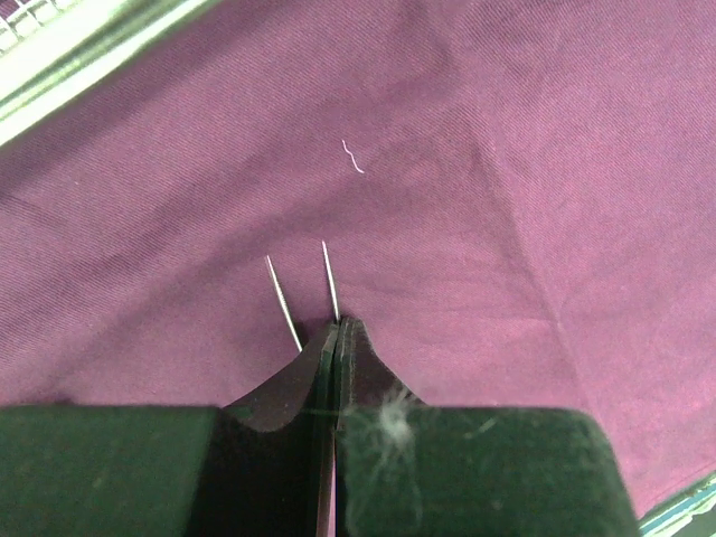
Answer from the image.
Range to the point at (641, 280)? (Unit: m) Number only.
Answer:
0.177
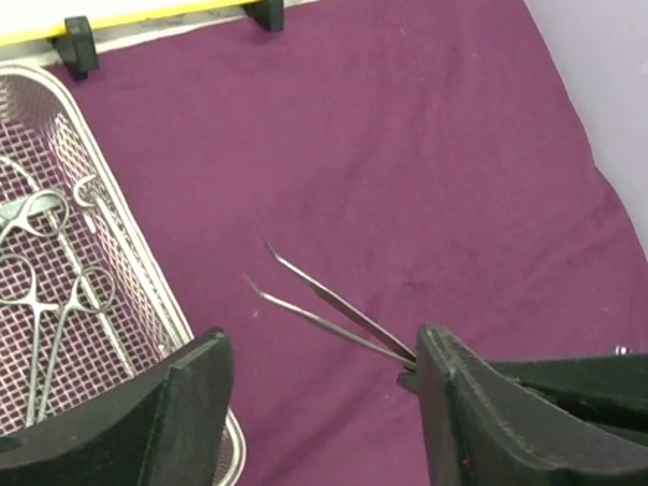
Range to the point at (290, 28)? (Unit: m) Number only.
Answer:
0.469
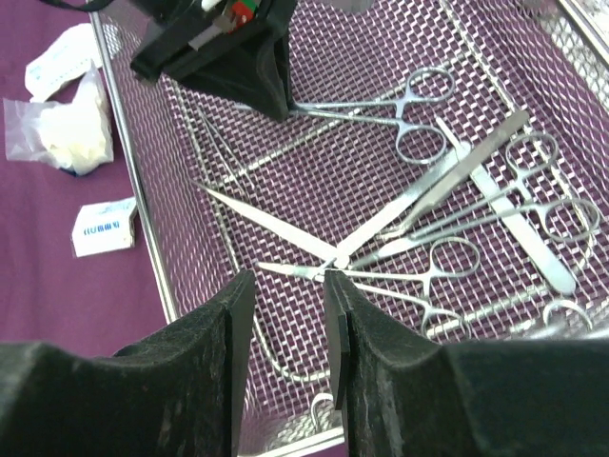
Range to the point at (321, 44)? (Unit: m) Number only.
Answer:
0.282
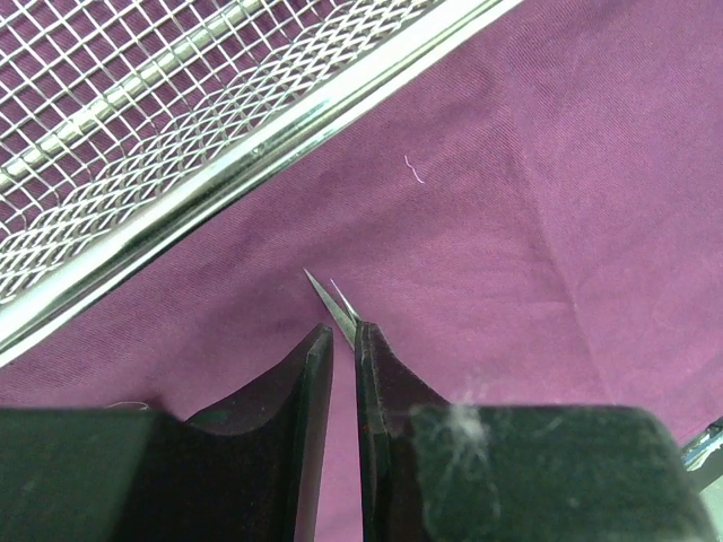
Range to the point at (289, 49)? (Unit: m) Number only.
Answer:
0.108
